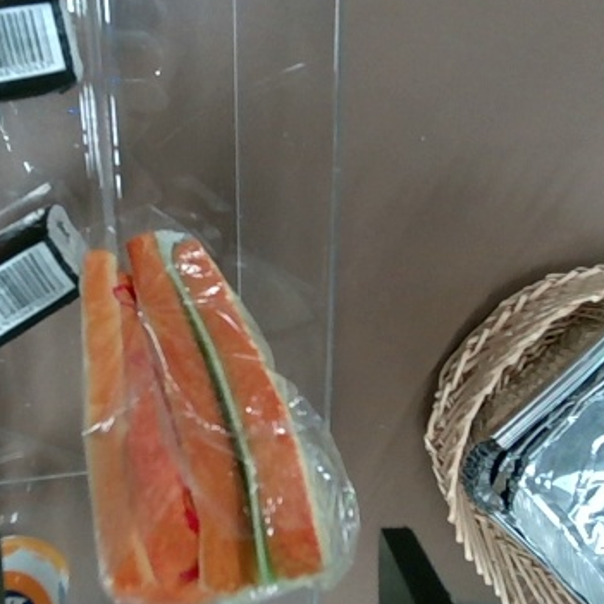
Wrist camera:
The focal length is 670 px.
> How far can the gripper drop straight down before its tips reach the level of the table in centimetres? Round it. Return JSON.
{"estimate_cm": 24}
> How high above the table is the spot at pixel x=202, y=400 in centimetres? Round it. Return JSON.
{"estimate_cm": 22}
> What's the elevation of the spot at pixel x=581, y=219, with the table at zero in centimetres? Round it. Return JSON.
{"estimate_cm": 0}
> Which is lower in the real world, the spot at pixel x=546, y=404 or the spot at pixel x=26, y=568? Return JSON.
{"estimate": "spot at pixel x=546, y=404"}
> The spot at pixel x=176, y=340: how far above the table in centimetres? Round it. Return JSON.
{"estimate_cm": 20}
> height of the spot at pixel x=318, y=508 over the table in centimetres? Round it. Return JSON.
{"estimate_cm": 25}
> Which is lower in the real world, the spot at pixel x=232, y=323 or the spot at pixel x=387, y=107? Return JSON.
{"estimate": "spot at pixel x=387, y=107"}
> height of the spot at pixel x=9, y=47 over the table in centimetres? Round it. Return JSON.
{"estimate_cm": 14}
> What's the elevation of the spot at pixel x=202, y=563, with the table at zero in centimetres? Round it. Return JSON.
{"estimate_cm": 25}
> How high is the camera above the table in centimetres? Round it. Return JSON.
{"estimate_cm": 37}
